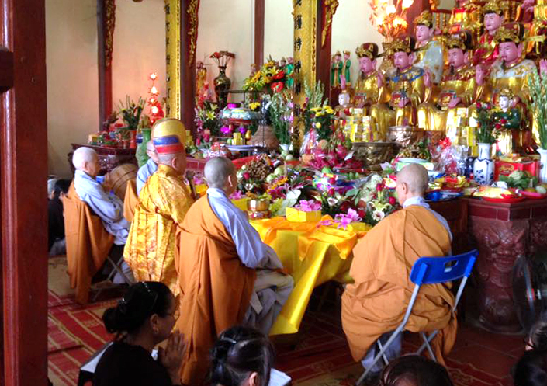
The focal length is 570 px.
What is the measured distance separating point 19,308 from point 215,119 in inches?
255

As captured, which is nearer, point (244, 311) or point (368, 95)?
point (244, 311)

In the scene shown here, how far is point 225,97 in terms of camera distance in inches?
436

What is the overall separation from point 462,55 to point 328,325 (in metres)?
4.31

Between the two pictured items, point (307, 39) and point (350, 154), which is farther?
point (307, 39)

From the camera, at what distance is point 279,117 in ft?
20.3

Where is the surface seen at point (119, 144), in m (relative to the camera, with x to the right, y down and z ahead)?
(-2.47, -0.79, 9.28)

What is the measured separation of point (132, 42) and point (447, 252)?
10.3 m

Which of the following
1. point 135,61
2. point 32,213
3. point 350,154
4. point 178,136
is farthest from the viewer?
point 135,61

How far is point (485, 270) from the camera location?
385cm

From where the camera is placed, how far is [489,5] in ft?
23.2

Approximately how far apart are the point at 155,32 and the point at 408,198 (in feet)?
33.8

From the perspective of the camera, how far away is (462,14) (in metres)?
7.80

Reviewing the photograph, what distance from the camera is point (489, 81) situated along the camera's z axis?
6.33m

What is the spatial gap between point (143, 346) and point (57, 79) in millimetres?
9996

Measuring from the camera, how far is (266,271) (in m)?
3.23

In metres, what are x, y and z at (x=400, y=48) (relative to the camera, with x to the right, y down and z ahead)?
(1.61, -1.82, 7.15)

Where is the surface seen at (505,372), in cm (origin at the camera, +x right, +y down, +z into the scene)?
(129, 100, 318)

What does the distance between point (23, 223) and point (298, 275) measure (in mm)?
2675

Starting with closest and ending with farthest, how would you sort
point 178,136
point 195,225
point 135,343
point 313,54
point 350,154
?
point 135,343 < point 195,225 < point 178,136 < point 350,154 < point 313,54

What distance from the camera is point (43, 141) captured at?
81 cm

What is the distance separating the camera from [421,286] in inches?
112

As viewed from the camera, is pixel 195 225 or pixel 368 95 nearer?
pixel 195 225
